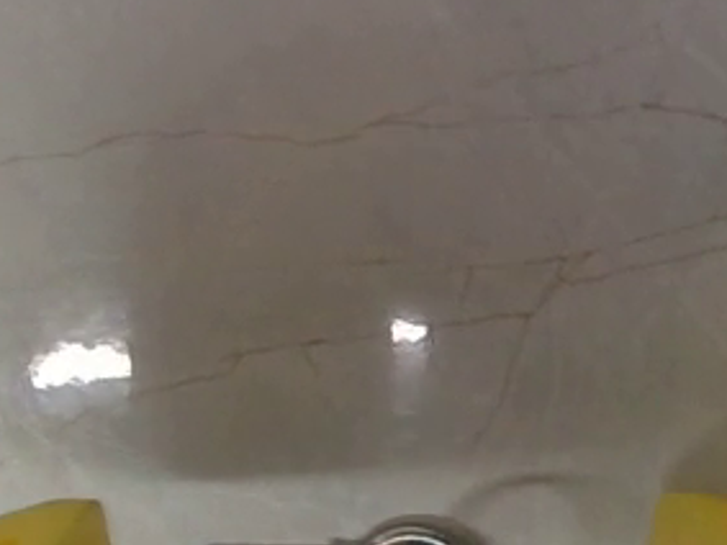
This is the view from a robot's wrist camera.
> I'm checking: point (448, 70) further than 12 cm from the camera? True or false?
False
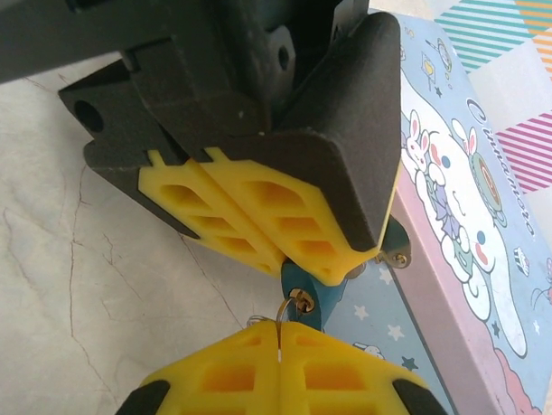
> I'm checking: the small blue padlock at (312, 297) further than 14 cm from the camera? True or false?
False
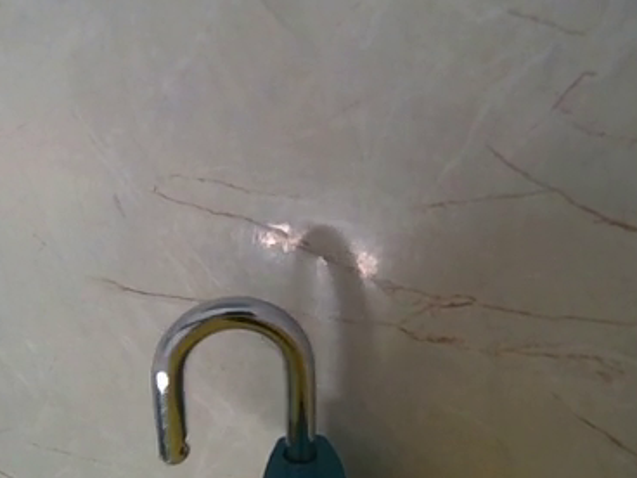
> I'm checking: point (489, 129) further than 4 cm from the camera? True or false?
True
